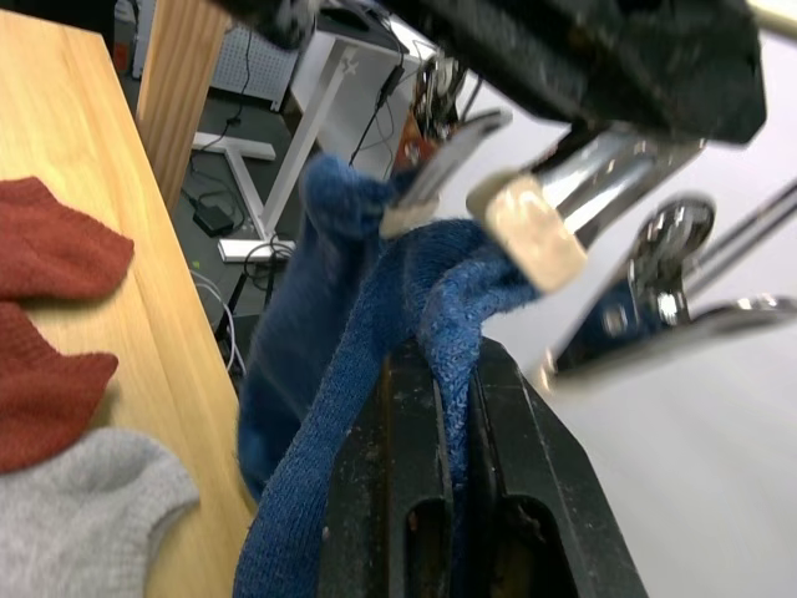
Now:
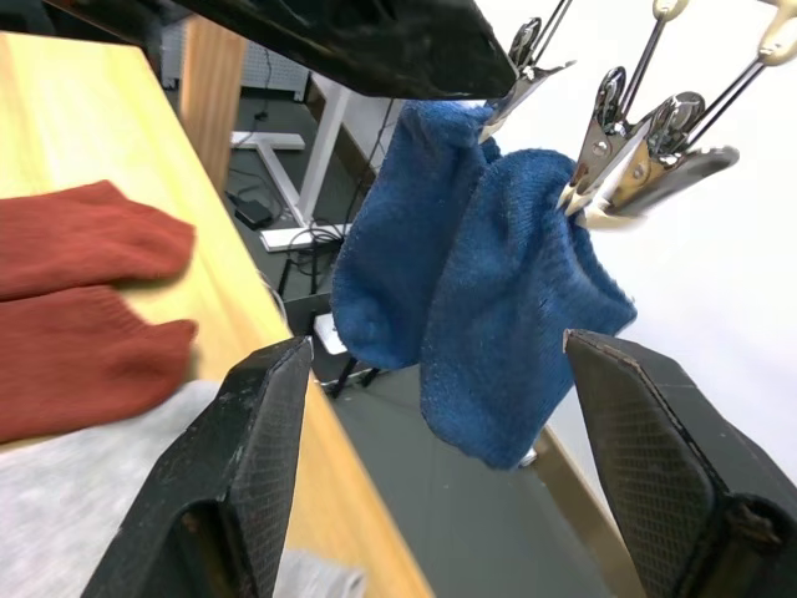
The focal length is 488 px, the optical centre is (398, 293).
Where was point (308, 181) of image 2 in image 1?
[274, 193]
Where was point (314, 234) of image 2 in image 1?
[274, 249]
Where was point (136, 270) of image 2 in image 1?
[53, 288]
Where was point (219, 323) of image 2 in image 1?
[146, 358]
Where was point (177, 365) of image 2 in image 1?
[84, 408]
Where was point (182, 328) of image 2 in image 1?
[97, 363]
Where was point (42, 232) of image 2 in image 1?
out of view
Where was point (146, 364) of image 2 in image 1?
[45, 405]
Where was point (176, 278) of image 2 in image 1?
[101, 300]
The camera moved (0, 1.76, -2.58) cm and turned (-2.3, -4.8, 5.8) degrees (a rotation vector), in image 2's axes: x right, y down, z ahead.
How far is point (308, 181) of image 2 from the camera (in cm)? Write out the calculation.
Same point in image 1: (274, 193)
Lens distortion: small
With the camera's turn undone = (274, 193) rotated by (2.3, 4.8, -5.8) degrees = (306, 185)
Shift in y = 185 - 181 = 4 px, too small to triangulate
Depth ≈ 116.6 cm
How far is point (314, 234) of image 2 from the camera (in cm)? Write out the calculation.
Same point in image 1: (274, 249)
Lens distortion: small
With the camera's turn undone = (274, 249) rotated by (2.3, 4.8, -5.8) degrees = (312, 241)
Shift in y = 241 - 234 = 7 px, too small to triangulate
Depth ≈ 115.6 cm
